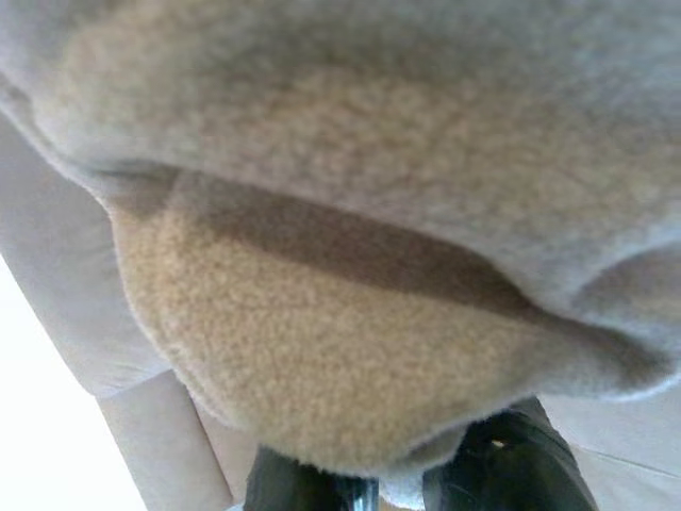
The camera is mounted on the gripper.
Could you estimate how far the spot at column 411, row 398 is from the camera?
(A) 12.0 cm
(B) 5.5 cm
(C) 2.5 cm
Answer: B
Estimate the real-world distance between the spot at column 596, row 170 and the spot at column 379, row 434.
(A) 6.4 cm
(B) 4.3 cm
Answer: B
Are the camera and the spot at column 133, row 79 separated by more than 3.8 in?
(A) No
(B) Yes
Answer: A
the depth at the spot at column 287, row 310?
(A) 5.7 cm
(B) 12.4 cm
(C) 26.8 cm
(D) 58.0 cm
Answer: A
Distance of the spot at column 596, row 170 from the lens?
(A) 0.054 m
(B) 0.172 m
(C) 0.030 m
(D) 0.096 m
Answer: A
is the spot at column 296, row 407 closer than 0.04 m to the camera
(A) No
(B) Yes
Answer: A
